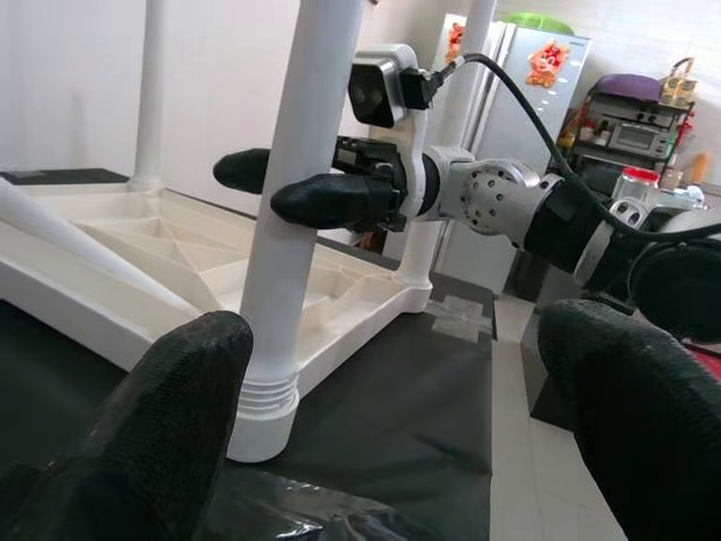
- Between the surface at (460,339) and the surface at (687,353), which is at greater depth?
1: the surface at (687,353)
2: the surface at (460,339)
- 2
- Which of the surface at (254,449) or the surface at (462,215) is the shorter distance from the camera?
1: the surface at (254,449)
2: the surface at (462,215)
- 1
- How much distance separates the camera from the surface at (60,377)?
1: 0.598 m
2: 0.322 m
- 2
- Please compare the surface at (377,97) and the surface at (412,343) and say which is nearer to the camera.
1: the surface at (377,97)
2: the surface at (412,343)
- 1
